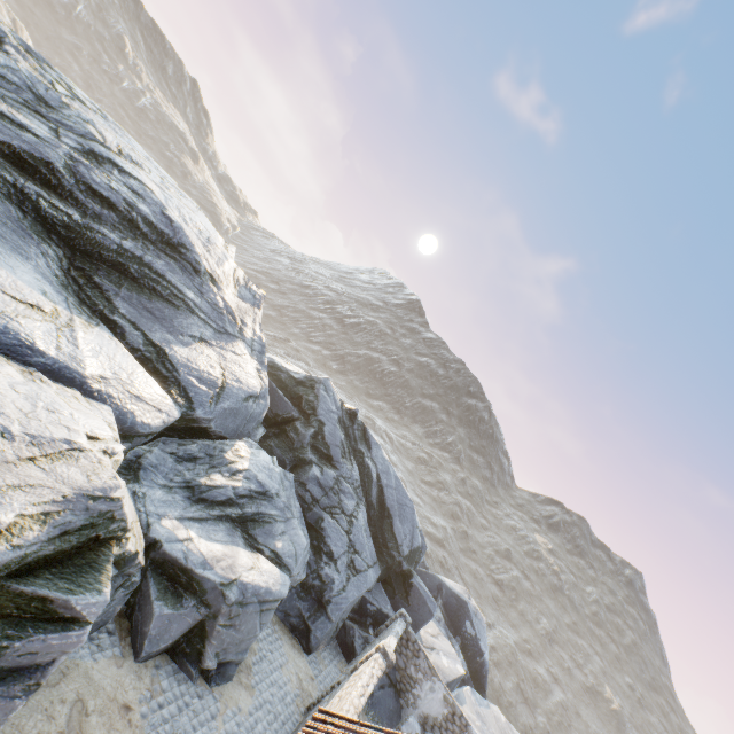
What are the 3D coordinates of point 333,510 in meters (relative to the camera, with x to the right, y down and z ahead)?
(-1.58, 6.74, 17.19)

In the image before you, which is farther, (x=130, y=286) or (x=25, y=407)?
(x=130, y=286)

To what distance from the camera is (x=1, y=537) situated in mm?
4230

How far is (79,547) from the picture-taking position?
5.59m

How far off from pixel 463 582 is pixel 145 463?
166ft

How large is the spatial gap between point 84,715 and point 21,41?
2199 centimetres

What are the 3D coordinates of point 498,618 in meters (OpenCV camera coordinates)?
(17.87, 34.25, 49.94)

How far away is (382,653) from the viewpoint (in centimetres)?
1206

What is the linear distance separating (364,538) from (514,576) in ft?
194

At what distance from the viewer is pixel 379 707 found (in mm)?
15727

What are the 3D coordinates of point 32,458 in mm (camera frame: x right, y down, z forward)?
(-4779, 1303, 5246)

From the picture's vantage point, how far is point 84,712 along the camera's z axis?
6.65m

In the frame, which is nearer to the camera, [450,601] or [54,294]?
[54,294]

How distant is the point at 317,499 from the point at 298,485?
1048 millimetres

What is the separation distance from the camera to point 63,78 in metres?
15.1

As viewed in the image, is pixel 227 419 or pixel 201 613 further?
pixel 227 419

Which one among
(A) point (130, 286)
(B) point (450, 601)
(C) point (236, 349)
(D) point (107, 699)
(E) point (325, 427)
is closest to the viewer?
(D) point (107, 699)

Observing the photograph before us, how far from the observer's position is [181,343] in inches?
480

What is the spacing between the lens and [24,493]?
4.71 meters

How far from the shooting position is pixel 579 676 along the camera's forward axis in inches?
2202

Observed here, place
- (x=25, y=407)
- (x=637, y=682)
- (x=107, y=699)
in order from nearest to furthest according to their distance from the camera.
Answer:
(x=25, y=407) < (x=107, y=699) < (x=637, y=682)

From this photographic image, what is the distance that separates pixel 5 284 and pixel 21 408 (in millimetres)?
3612

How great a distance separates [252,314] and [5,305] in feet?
34.3
